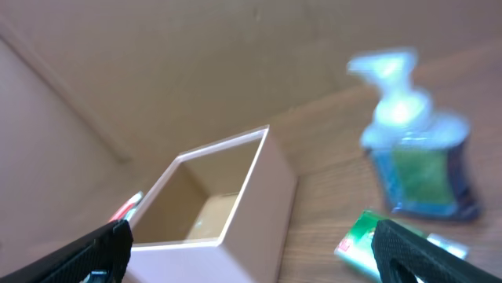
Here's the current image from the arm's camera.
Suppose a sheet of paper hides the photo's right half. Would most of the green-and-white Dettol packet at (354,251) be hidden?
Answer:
Yes.
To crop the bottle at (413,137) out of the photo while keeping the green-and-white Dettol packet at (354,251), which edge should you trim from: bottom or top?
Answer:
Top.
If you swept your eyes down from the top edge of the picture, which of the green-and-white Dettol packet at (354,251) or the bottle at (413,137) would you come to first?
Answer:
The bottle.
